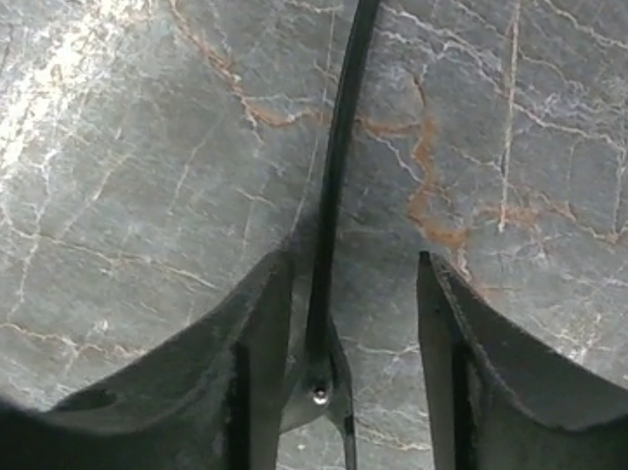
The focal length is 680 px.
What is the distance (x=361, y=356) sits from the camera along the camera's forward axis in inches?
6.43

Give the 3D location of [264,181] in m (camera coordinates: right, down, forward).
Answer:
(-0.011, -0.012, 0.150)

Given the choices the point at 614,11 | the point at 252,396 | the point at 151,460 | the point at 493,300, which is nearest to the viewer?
the point at 151,460

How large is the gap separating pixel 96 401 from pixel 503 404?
0.146 feet

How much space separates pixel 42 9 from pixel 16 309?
6.6cm

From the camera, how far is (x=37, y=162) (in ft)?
0.486

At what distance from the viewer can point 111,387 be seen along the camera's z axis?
0.085 meters

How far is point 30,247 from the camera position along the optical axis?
15.4 centimetres

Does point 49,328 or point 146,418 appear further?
point 49,328

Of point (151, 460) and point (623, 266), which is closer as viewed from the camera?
point (151, 460)

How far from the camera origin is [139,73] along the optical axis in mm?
143

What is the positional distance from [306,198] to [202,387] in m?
0.073

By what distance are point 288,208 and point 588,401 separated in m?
0.090

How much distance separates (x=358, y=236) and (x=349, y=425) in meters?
0.047

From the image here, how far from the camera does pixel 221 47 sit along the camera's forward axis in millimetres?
141

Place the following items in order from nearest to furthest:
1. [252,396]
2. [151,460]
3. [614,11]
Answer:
[151,460]
[252,396]
[614,11]

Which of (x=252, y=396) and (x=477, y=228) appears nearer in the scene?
(x=252, y=396)

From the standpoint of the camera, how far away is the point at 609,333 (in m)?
0.163

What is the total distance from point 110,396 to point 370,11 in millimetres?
93

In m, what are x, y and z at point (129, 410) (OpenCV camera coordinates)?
(-0.019, 0.018, 0.075)

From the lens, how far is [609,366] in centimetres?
16.5

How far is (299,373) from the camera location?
0.163m

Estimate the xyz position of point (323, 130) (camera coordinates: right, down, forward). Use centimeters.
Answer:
(0.2, -2.3, 14.7)
